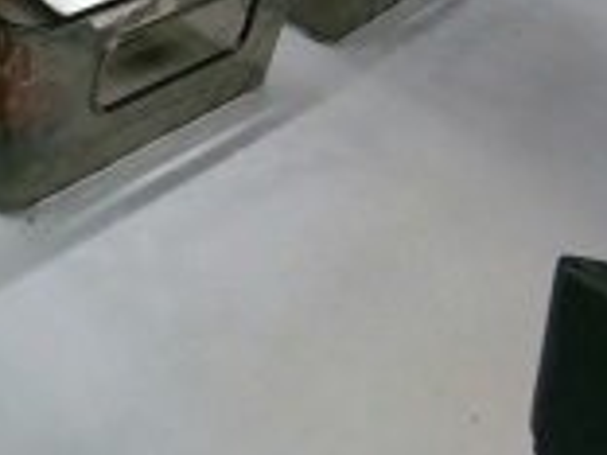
### What distance separates the point at (99,332) from the camera?
[A] 260mm [B] 127mm [C] 532mm
A

### How far does the point at (149,153) sit from the point at (180,5)?
[A] 64mm [B] 138mm [C] 43mm [D] 94mm
A

### Please tell me the depth of the point at (437,208) as seen from the camera.
[A] 719mm [B] 355mm
B

